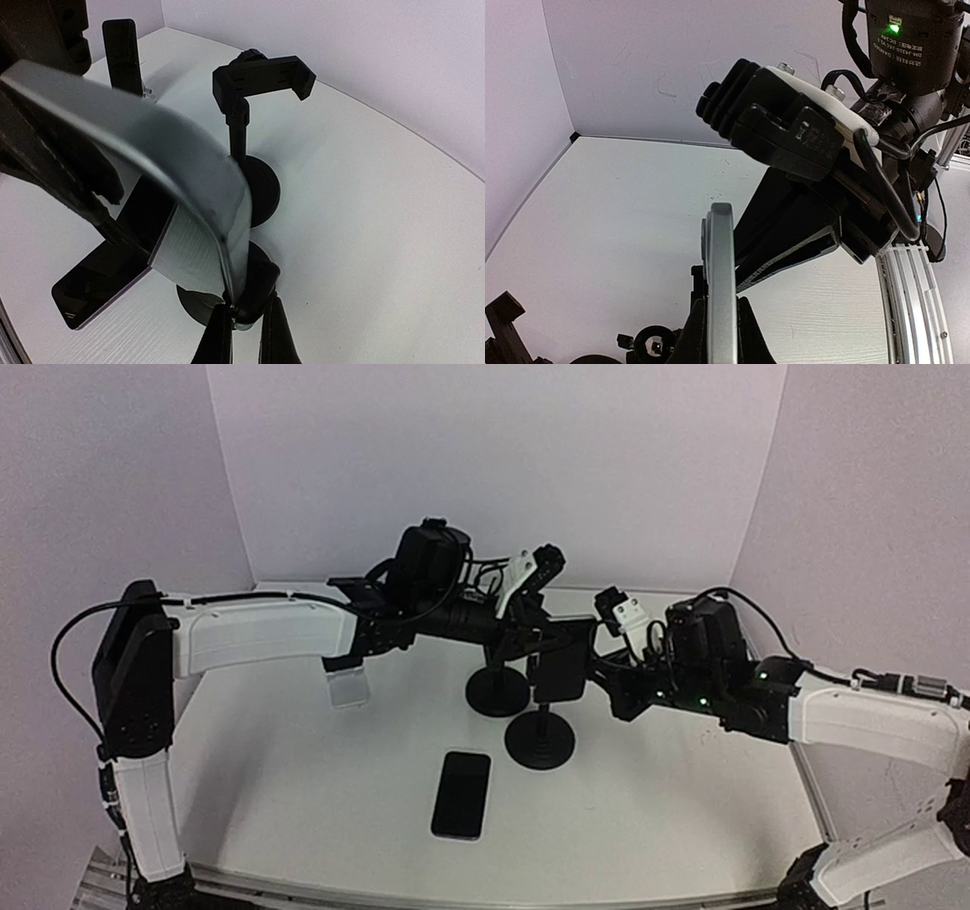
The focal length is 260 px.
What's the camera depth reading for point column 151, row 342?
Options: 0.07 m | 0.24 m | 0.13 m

0.24 m

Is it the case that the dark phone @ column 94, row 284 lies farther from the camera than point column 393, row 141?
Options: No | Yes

No

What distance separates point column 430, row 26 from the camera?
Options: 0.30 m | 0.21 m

0.30 m

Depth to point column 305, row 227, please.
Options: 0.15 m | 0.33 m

0.33 m

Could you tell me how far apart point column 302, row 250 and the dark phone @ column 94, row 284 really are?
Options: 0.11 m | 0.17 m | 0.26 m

0.26 m

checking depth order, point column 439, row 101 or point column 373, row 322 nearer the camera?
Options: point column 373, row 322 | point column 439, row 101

point column 373, row 322

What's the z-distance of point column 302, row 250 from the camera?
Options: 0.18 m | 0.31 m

0.31 m

